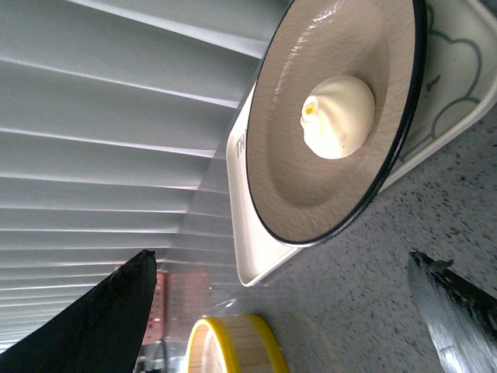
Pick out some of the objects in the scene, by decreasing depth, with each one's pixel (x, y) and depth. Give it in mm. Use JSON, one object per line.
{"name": "yellow-rimmed round container", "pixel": [241, 343], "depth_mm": 329}
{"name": "beige plate with black rim", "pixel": [301, 198], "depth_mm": 258}
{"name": "cream-colored dumpling", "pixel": [337, 118], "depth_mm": 200}
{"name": "white tray", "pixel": [460, 86], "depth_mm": 173}

